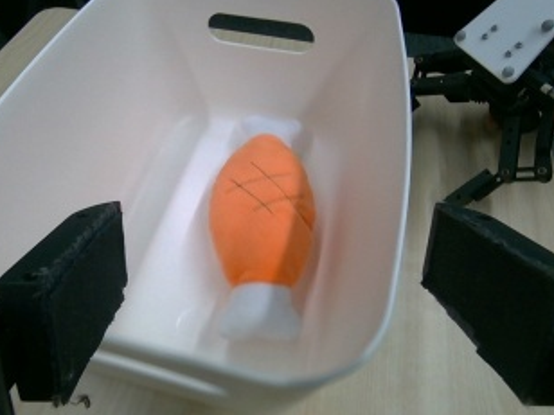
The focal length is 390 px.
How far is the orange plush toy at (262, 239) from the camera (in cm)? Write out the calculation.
Actual size ≈ 14.9 cm
Edge pixels: (262, 133), (262, 336)
Size in the image = 336 - 133 = 203 px
Distance = focal length · actual size / size in the image = 390 · 14.9 / 203 = 28.6 cm
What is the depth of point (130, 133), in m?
0.315
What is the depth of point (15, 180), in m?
0.205
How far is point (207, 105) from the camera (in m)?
0.365
